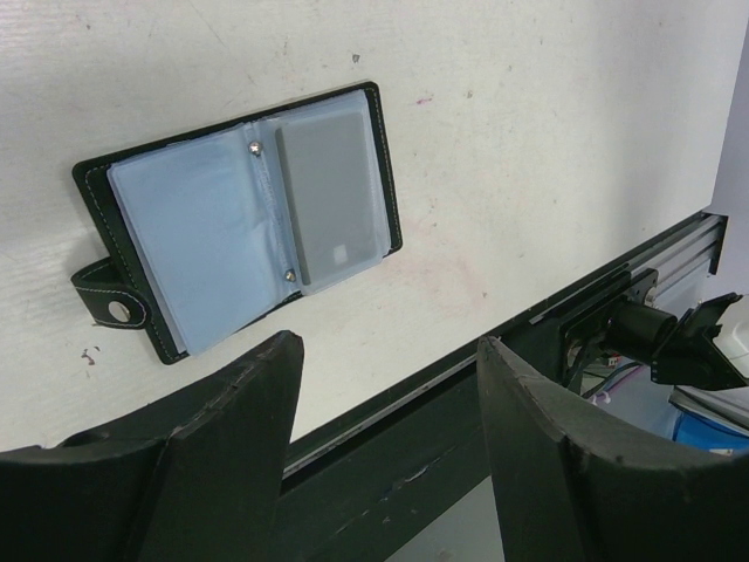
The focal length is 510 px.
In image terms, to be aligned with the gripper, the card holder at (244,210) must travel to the right.
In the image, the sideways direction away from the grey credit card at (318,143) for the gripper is right.
